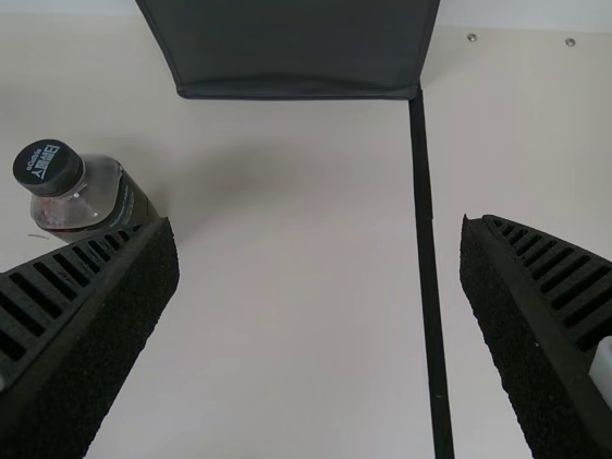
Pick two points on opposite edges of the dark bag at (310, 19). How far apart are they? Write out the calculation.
Actual size ~ 28.9 cm
Edges: (146, 19), (433, 19)
Size in the image = 433 - 146 = 287 px
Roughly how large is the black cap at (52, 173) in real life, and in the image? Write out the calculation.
Actual size ~ 4.1 cm
Edges: (27, 147), (69, 190)
Size in the image = sqrt((69 - 27)**2 + (190 - 147)**2) = 60 px
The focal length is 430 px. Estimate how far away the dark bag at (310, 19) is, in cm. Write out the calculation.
Distance from the camera = focal length * actual size / size in the image = 430 * 28.9 / 287 = 43.3 cm
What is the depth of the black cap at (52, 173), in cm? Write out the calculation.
Distance from the camera = focal length * actual size / size in the image = 430 * 4.1 / 60 = 29.4 cm
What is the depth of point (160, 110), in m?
0.517
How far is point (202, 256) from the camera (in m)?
0.442
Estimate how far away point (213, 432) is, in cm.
37.4
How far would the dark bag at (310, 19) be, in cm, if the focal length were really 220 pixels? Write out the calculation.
Distance from the camera = focal length * actual size / size in the image = 220 * 28.9 / 287 = 22.2 cm
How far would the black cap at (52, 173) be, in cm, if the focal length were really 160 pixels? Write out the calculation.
Distance from the camera = focal length * actual size / size in the image = 160 * 4.1 / 60 = 10.9 cm
